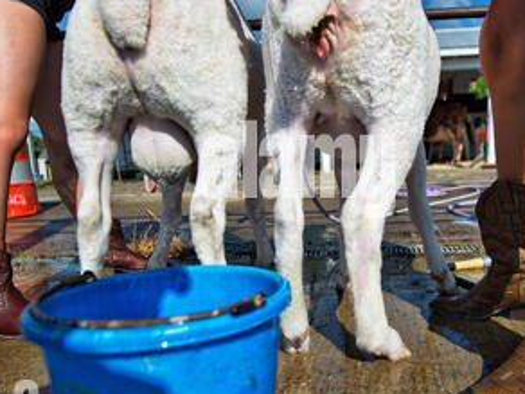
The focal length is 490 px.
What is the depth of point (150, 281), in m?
0.704
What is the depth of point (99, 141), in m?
0.859
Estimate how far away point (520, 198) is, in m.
0.967
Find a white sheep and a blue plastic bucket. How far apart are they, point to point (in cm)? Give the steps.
White sheep: at (349, 89), depth ≈ 76.0 cm
Blue plastic bucket: at (162, 351), depth ≈ 48.7 cm
Difference in the image plane ≈ 38.4 cm
Depth difference = 76.0 - 48.7 = 27.3 cm
Distance = sqrt(difference in the image plane^2 + depth difference^2) = sqrt(38.4^2 + 27.3^2) = 47.1 cm
